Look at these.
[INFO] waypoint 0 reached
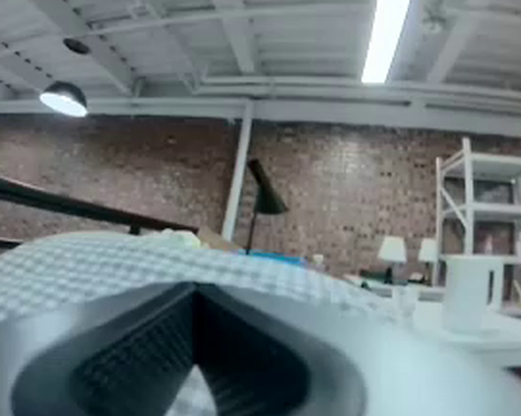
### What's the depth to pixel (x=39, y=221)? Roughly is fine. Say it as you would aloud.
twelve feet

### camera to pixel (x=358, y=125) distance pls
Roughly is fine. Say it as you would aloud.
ten feet

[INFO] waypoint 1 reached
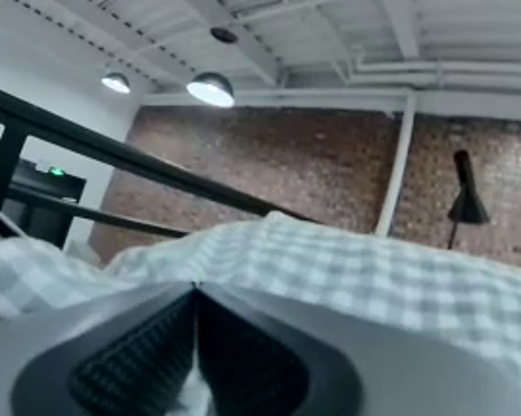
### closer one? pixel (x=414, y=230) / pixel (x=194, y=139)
pixel (x=414, y=230)

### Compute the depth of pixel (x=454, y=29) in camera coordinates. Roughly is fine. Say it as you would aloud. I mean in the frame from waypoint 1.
seven feet

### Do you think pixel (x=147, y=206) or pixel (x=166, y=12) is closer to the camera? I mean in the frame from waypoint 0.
pixel (x=166, y=12)

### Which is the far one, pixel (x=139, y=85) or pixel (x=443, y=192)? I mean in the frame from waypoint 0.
pixel (x=139, y=85)

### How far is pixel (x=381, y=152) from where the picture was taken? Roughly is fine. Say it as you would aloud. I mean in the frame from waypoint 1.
ten feet

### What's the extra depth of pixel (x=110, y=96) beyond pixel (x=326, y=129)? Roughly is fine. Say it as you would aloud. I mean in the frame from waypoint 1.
six feet

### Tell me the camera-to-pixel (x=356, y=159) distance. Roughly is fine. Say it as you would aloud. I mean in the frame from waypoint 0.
ten feet

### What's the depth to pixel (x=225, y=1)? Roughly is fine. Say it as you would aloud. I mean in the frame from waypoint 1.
nine feet

